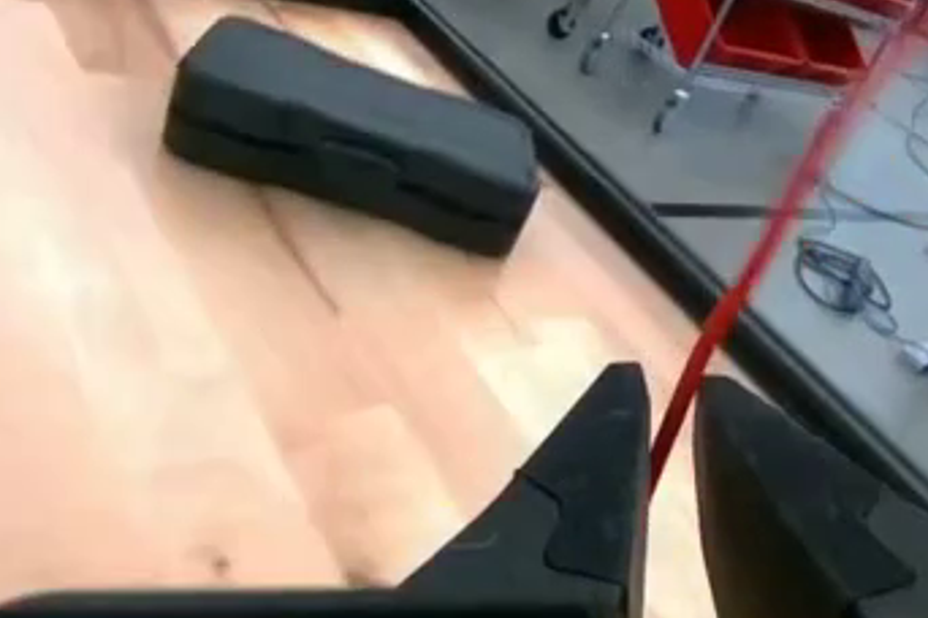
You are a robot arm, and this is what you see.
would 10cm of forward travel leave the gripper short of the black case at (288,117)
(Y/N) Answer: Y
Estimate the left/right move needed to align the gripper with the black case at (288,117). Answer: Left 5.3in
